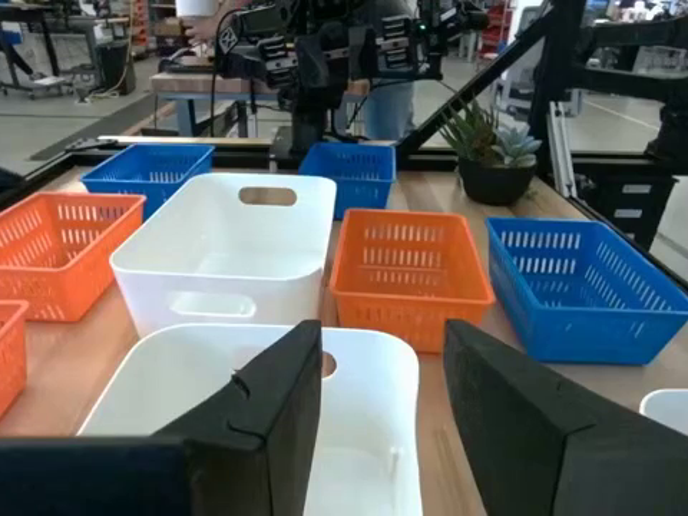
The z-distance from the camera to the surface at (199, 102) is 206.4 cm.
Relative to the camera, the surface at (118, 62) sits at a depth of 493.8 cm.
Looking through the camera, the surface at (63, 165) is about 71.5 cm away.
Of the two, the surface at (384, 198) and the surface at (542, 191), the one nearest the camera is the surface at (384, 198).
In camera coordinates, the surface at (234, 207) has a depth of 46.7 cm.
